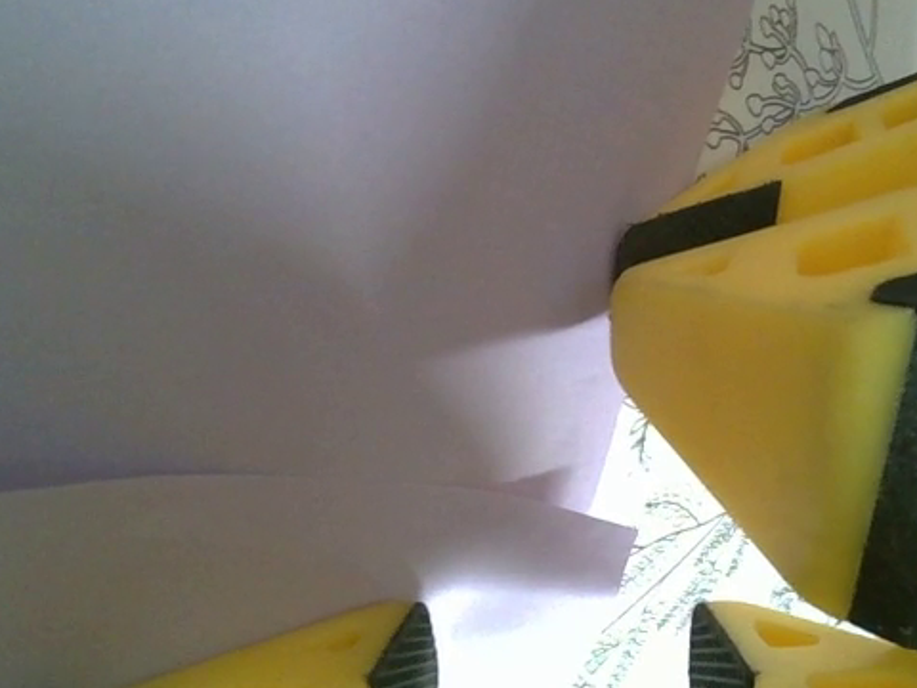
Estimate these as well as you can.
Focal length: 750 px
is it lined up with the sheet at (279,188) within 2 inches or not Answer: No
